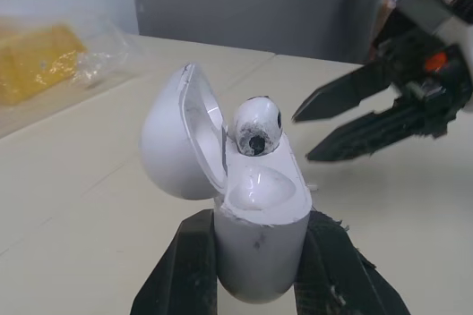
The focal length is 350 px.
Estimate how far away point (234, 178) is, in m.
0.075
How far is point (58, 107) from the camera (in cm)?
44.6
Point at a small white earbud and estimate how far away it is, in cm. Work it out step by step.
Location: (258, 116)
Opposite edges: (257, 97), (257, 156)
Size in pixels = 156 - 97 = 59 px
Actual size ≈ 1.4 cm
Distance from the camera = focal length × actual size / size in pixels = 350 × 1.4 / 59 = 8.3 cm
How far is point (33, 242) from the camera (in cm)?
25.1
